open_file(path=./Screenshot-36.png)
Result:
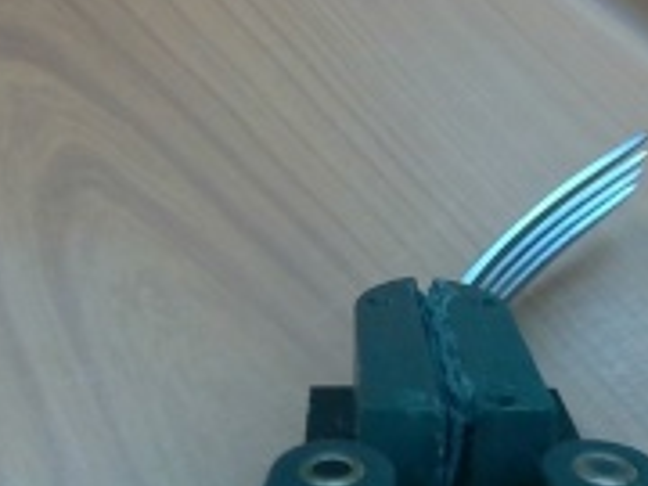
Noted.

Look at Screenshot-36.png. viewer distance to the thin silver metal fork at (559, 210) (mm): 120
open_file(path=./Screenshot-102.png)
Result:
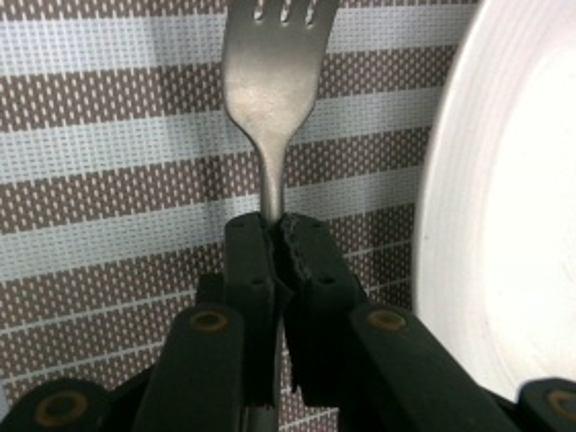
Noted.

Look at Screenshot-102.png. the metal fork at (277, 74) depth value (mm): 85
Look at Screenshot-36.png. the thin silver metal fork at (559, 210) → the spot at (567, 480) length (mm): 61
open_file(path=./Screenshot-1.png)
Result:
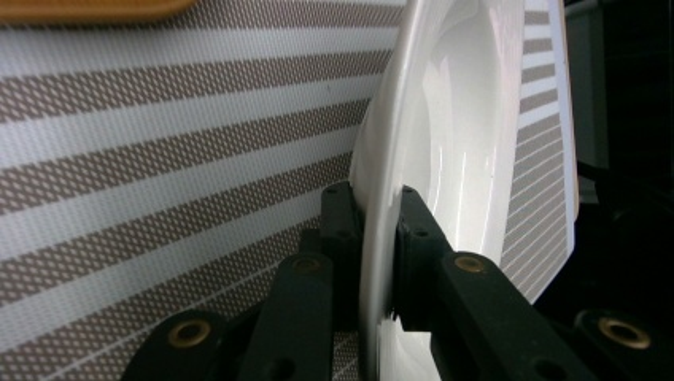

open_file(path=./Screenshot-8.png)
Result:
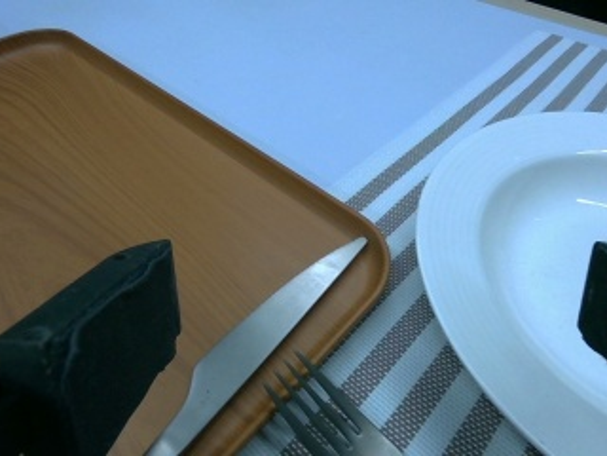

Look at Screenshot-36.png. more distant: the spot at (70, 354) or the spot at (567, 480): spot at (70, 354)
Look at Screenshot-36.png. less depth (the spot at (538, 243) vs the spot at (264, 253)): spot at (538, 243)
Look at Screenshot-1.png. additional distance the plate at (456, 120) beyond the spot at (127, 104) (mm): 69
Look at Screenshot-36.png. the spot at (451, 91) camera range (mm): 163
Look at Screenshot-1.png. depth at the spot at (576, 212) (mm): 358
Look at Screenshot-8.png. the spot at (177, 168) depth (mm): 256
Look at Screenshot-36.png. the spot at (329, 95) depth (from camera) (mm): 166
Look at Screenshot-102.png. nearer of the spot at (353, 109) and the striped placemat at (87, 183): striped placemat at (87, 183)
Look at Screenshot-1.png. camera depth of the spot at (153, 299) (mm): 111
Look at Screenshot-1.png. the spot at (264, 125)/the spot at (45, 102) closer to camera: spot at (45, 102)
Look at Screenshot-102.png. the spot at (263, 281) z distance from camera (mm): 76
